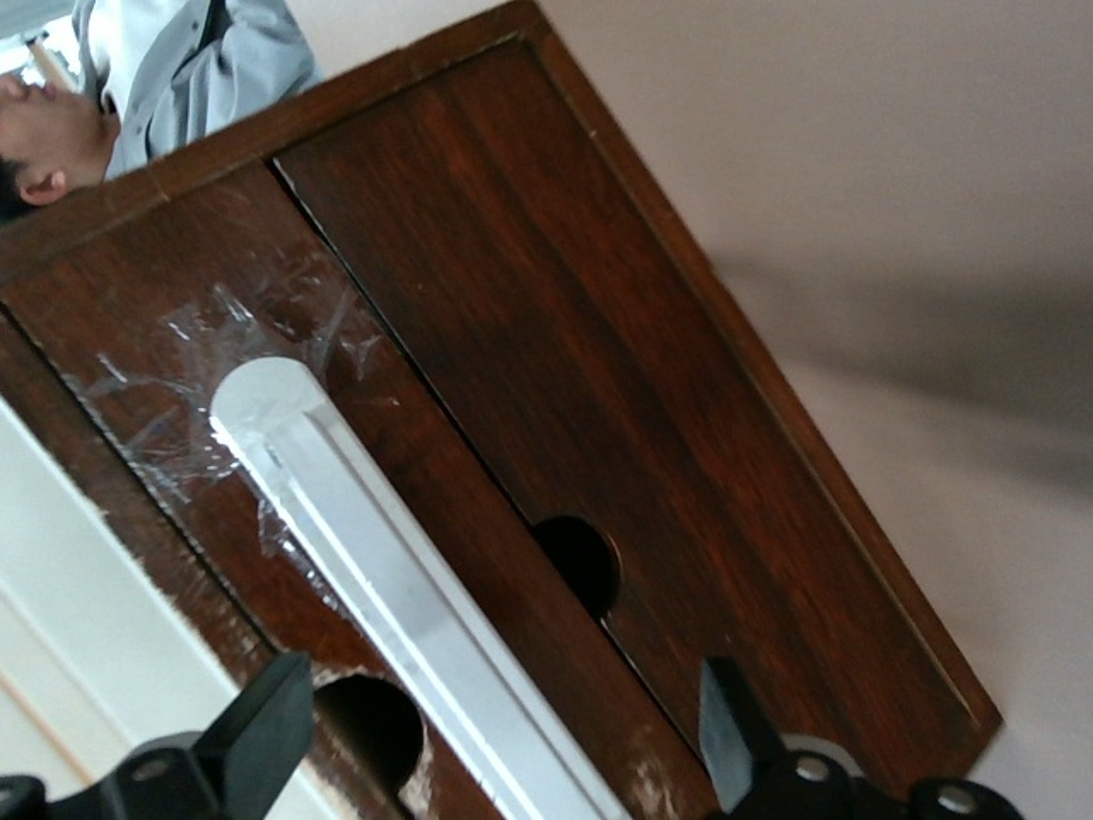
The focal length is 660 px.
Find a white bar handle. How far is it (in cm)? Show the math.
Pixel: (368, 532)
Edge pixels: (369, 640), (454, 578)
Size in pixels = √((454 − 369)² + (640 − 578)²) = 105 px
True size ≈ 3.0 cm
Distance from the camera = focal length × true size ÷ size in pixels = 660 × 3.0 ÷ 105 = 18.9 cm
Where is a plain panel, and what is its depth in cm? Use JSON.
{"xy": [615, 342], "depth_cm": 24.9}
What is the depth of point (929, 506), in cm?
25.3
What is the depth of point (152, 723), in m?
0.187
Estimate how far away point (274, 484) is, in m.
0.188
